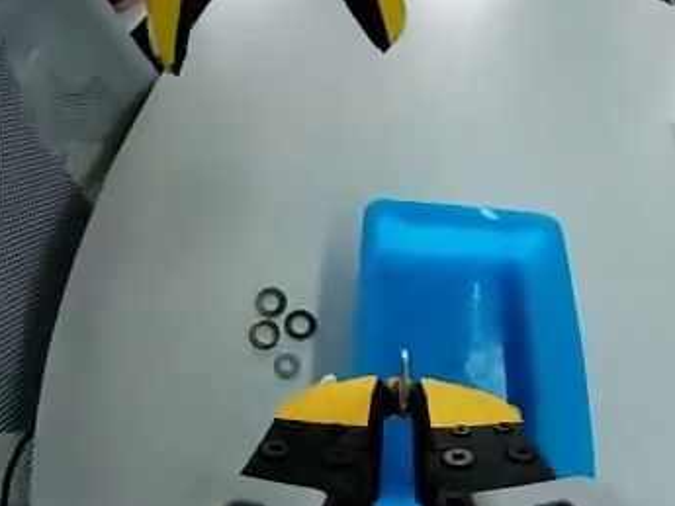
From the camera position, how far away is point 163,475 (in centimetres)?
20.4

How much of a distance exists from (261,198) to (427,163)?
0.130 metres

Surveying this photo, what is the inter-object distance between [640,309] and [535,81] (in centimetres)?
25.7

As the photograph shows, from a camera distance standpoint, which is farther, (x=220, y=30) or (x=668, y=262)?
(x=220, y=30)

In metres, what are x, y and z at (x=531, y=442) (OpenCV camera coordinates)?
(0.038, 0.041, 0.073)

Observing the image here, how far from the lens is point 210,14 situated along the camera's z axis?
15.44 inches

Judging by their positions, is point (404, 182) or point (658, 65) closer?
point (404, 182)

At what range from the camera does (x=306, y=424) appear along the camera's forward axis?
87mm

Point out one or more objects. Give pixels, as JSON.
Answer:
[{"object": "tweezers", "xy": [404, 366]}]

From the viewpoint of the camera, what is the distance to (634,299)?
0.859ft

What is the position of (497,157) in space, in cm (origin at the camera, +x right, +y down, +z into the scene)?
(13.2, -7.8, 31.8)

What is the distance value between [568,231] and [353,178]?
0.569 ft

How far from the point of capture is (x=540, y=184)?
30.7 cm

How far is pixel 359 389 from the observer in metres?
0.104

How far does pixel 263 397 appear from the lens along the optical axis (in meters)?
0.230

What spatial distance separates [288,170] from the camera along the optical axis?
30.1 centimetres

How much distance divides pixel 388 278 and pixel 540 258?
0.325 ft

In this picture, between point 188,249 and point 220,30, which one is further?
point 220,30
